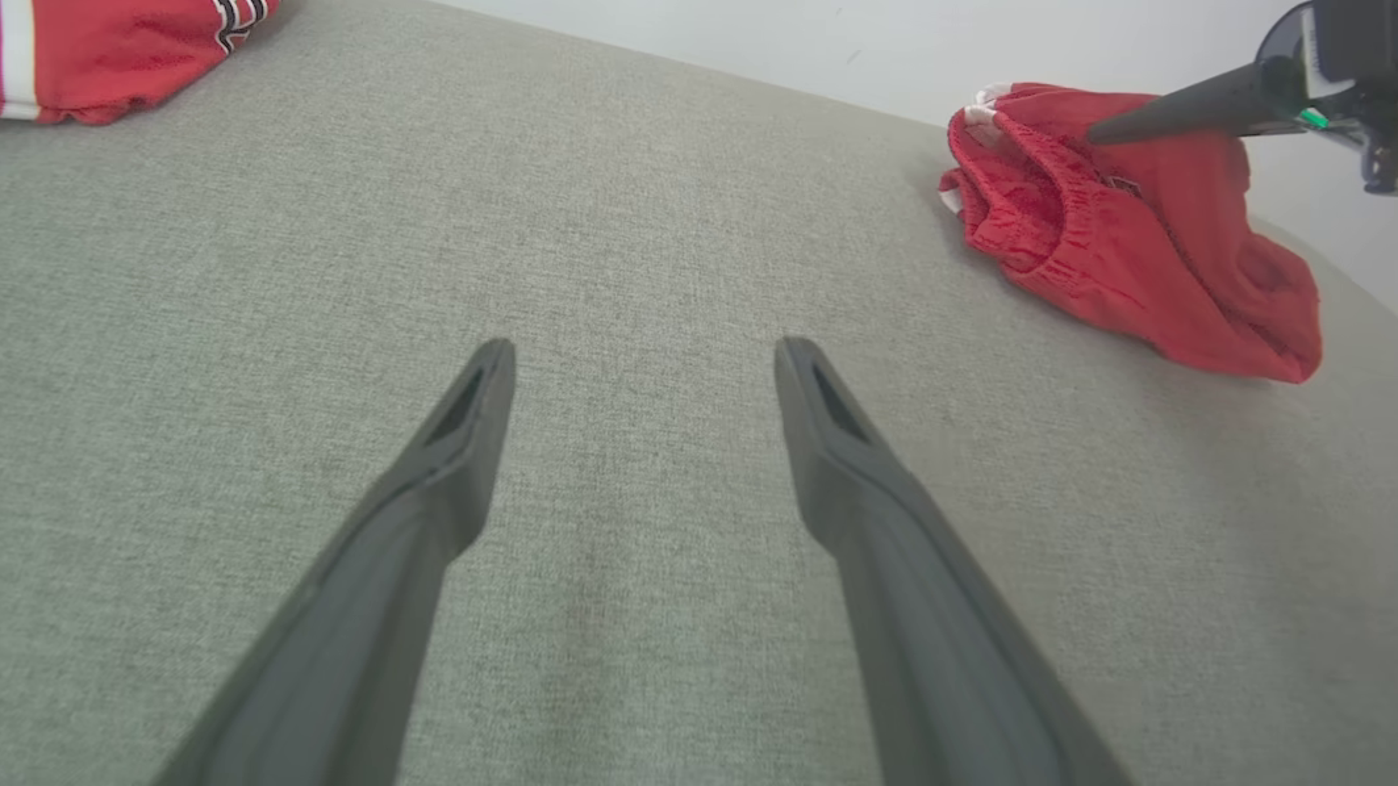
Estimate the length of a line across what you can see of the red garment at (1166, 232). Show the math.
True size ≈ 19.7 cm
Opposite edges: (950, 128), (1317, 305)
Size in the image = √((1317 − 950)² + (305 − 128)²) = 407 px
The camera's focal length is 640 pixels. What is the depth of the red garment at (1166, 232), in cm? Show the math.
Depth = focal length × true size / size in the image = 640 × 19.7 / 407 = 31.0 cm
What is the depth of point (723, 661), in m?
0.180
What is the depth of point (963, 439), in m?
0.247
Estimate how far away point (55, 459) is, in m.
0.169
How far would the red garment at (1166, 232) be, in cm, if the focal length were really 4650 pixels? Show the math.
Depth = focal length × true size / size in the image = 4650 × 19.7 / 407 = 225.1 cm
